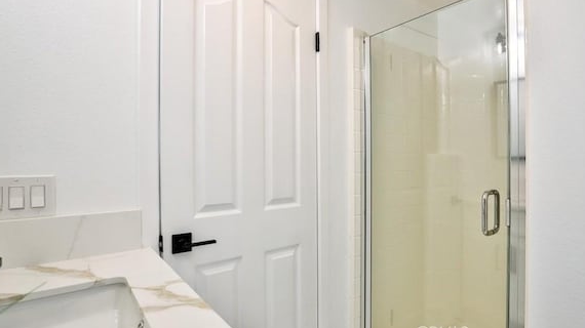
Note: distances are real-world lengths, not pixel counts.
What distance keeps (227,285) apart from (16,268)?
0.69 metres

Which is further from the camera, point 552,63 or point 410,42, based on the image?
point 410,42

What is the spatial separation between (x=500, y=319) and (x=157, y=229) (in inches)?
58.7

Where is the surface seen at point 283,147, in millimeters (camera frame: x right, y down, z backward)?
(-39, -78, -1540)

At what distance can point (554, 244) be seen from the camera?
47.3 inches

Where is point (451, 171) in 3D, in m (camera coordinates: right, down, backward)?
(0.81, 0.04, -1.68)

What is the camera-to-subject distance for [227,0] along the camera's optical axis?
1359 millimetres

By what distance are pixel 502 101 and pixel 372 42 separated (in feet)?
2.46

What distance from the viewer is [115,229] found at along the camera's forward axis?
1124mm

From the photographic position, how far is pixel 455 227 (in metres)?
1.70

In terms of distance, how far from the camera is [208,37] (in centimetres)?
132

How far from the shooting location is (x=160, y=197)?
4.01 feet

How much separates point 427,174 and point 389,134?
0.97ft

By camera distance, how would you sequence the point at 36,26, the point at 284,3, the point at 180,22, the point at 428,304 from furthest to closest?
the point at 428,304 > the point at 284,3 > the point at 180,22 > the point at 36,26

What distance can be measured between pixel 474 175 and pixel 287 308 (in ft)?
3.55

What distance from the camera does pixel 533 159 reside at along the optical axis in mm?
1247

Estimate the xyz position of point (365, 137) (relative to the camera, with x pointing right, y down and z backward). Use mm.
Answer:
(409, -146, -1844)

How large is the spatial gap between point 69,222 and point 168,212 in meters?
0.30

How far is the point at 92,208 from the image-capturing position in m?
1.11

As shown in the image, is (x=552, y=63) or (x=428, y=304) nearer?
(x=552, y=63)

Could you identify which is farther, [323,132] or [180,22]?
[323,132]

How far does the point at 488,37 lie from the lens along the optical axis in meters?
1.44

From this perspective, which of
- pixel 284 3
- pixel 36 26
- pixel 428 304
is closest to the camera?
pixel 36 26
